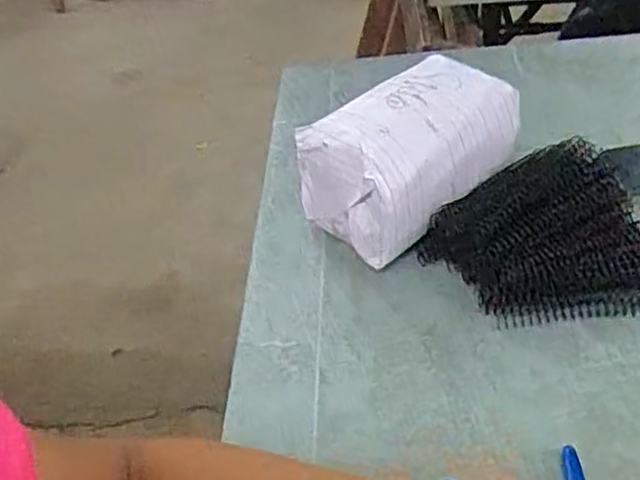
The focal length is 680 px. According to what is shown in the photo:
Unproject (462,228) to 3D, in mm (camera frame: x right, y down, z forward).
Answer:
(118, -9, 561)

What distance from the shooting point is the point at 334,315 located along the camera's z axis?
1.820ft

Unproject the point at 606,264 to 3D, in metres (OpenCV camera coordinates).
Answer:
(0.225, 0.019, 0.536)

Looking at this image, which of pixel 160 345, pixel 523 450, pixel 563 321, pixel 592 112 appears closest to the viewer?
pixel 523 450

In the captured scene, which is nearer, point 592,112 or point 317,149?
point 317,149

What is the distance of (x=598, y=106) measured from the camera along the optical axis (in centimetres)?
74.5

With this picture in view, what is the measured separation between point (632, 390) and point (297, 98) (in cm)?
49.6

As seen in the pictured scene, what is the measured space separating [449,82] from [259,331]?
27.2 centimetres

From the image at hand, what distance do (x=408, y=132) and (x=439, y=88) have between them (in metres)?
0.067

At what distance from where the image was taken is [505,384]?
1.589 ft

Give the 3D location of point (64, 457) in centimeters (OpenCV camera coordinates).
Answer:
(-12.7, 10.8, 33.4)

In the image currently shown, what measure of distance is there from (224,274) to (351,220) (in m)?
1.456

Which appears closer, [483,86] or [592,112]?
[483,86]

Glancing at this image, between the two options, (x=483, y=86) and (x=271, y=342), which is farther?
(x=483, y=86)

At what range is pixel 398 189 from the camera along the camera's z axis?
20.90 inches

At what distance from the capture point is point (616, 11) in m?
1.234

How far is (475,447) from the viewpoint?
44.9 centimetres

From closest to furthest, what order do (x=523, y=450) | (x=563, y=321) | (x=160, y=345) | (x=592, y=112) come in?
(x=523, y=450)
(x=563, y=321)
(x=592, y=112)
(x=160, y=345)

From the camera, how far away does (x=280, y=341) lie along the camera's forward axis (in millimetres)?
537

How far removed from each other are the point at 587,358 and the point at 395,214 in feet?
0.583

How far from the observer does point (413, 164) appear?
54.5 centimetres

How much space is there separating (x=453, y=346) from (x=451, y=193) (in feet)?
0.426

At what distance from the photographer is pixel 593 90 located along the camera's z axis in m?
0.773
